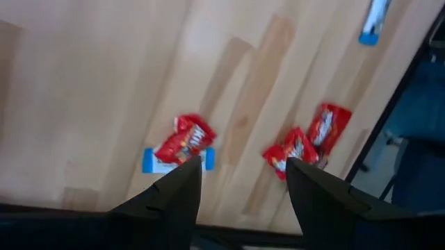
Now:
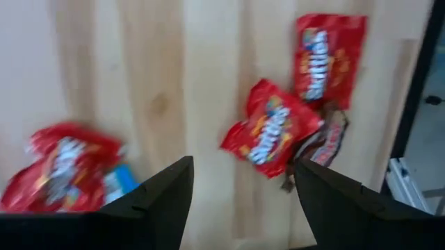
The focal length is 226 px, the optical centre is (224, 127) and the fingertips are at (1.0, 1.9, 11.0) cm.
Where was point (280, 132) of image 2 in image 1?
[298, 156]
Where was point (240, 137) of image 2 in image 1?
[276, 152]
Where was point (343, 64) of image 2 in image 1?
[334, 132]
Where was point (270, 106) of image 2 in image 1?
[297, 141]
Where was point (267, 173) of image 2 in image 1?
[280, 177]
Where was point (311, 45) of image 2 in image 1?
[324, 117]
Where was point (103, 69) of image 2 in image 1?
[226, 95]
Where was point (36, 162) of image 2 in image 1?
[180, 131]
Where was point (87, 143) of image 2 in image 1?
[203, 130]
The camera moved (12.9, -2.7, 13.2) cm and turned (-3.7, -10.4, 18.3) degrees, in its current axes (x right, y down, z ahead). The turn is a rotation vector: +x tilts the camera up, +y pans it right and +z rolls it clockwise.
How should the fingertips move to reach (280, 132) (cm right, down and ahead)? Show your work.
Match in image 1: (298, 156)
Lens distortion: small
Corrected for the turn = (298, 156) rotated by (3.7, 10.4, -18.3) degrees = (350, 110)
Disparity in x = 350 - 280 = 70 px
Pixels from centre = 350 - 224 = 126 px
Depth = (focal length * move right - pixels from centre * move ahead) / disparity = (226 * 12.9 - 126 * 13.2) / 70 = (2915.4 - 1663.2) / 70 = 1252.2 / 70 = 17.9 cm
Right of the camera = (x - centre x) * depth / focal length = (280 - 224) * 17.9 / 226 = 4.4 cm
Down from the camera = (y - centre y) * depth / focal length = (132 - 127) * 17.9 / 226 = 0.4 cm
From the fingertips = (right, down, depth) - fingertips = (4.4, 0.4, 17.9) - (1.0, 1.9, 11.0) = (3.4, -1.5, 6.9) cm
Between the fingers? no
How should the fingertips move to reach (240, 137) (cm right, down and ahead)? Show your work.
Match in image 1: (276, 152)
Lens distortion: small
Corrected for the turn = (276, 152) rotated by (3.7, 10.4, -18.3) degrees = (324, 113)
Disparity in x = 324 - 240 = 84 px
Pixels from centre = 324 - 224 = 100 px
Depth = (focal length * move right - pixels from centre * move ahead) / disparity = (226 * 12.9 - 100 * 13.2) / 84 = (2915.4 - 1320) / 84 = 1595.4 / 84 = 19.0 cm
Right of the camera = (x - centre x) * depth / focal length = (240 - 224) * 19.0 / 226 = 1.3 cm
Down from the camera = (y - centre y) * depth / focal length = (137 - 127) * 19.0 / 226 = 0.8 cm
From the fingertips = (right, down, depth) - fingertips = (1.3, 0.8, 19.0) - (1.0, 1.9, 11.0) = (0.3, -1.1, 8.0) cm
Between the fingers? no
